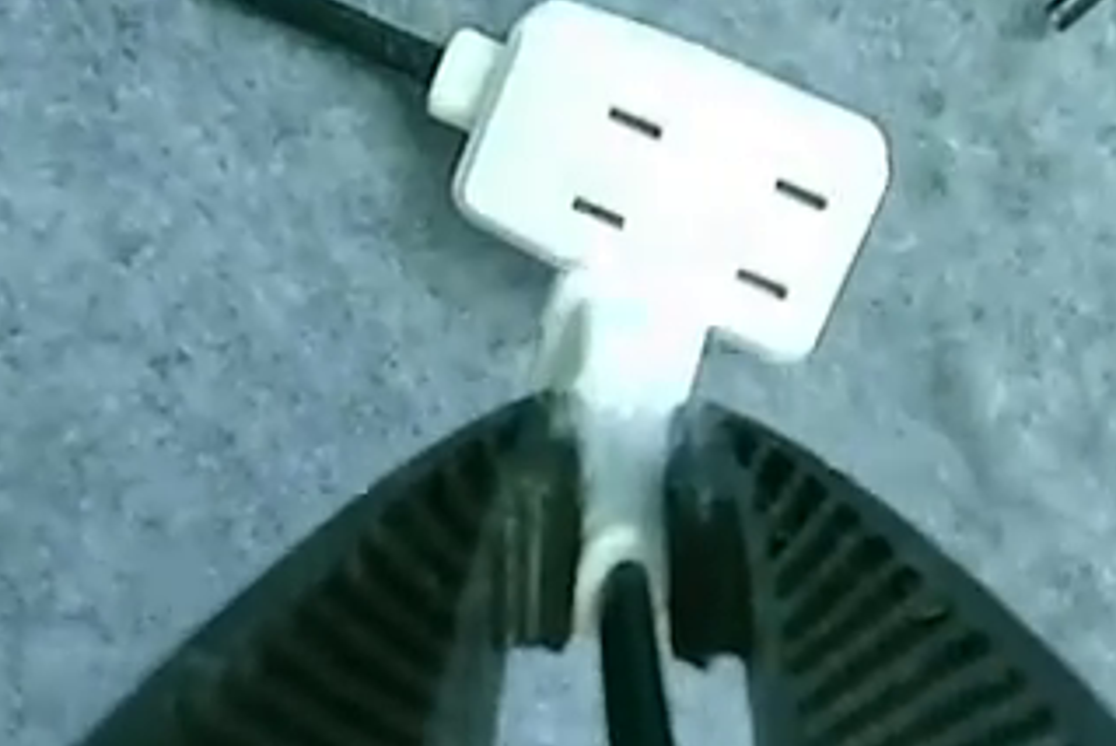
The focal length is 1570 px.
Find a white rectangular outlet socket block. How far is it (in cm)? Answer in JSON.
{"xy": [627, 148], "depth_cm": 18.8}
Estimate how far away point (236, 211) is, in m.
0.206
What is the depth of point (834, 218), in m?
0.189
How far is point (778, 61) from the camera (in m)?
0.205
